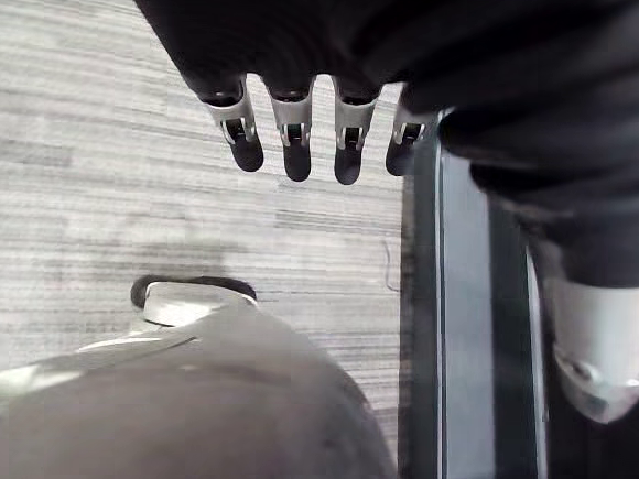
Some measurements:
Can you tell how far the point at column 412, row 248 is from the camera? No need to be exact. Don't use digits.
six hundred seventy millimetres
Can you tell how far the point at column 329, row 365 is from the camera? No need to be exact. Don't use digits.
one hundred sixty-eight millimetres
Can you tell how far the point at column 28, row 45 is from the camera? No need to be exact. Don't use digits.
five hundred thirty-eight millimetres
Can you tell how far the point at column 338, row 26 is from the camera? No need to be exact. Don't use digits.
sixty-six millimetres
